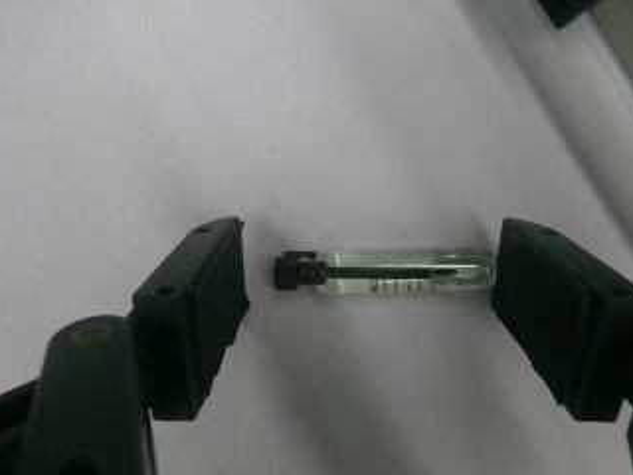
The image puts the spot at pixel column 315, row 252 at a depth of 104 millimeters.
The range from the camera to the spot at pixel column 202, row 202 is 109 millimeters.
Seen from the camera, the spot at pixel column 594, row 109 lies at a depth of 102 millimeters.
